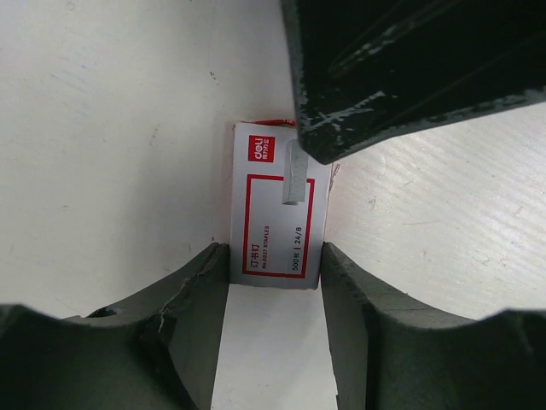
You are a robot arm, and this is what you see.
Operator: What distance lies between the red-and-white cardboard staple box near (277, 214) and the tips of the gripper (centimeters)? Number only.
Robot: 2.2
